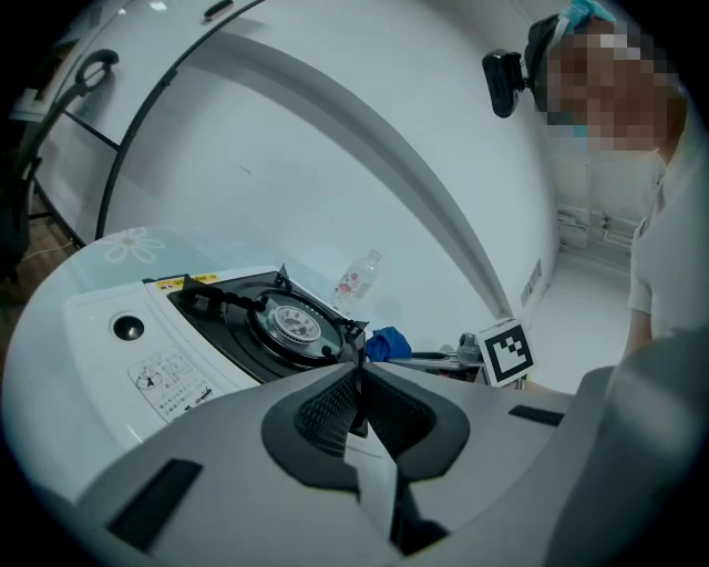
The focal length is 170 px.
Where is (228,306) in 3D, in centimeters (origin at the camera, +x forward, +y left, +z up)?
(14.6, 12.8, -2.4)

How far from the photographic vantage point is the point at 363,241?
853 millimetres

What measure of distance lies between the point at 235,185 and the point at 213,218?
0.184 meters

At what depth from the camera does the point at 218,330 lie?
11.7 centimetres

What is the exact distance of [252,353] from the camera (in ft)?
0.406

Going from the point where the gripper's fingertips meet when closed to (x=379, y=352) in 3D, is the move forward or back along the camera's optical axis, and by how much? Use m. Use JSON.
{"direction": "forward", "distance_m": 0.116}

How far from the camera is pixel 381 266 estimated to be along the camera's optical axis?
93.2cm

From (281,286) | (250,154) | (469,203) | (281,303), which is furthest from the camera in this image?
(469,203)

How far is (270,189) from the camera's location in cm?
64.7

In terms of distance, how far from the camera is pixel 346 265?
0.872 metres

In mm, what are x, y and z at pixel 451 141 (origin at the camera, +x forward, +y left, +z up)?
(622, -489, 714)

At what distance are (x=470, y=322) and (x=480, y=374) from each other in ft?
5.445

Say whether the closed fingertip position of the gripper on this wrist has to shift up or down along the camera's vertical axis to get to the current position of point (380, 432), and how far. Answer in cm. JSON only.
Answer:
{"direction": "down", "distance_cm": 3.4}

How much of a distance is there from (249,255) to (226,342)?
1.533 feet

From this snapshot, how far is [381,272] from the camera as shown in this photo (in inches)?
37.25

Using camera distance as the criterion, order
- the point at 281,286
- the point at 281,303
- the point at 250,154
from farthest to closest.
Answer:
the point at 250,154 > the point at 281,286 > the point at 281,303

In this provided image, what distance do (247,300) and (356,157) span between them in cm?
82.4

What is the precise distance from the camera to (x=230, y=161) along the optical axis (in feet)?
1.778

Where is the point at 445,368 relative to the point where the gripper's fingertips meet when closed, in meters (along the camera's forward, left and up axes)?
(0.063, -0.101, -0.050)

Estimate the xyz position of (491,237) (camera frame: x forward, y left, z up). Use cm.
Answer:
(92.8, -92.6, 30.4)

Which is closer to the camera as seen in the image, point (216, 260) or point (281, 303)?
point (281, 303)

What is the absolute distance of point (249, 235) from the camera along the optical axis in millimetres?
686

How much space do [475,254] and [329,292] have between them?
3.590 ft

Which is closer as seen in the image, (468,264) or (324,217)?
(324,217)

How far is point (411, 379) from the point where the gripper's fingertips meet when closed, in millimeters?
39

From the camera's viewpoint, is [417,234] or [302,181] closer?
[302,181]

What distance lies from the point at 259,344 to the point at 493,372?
244 mm
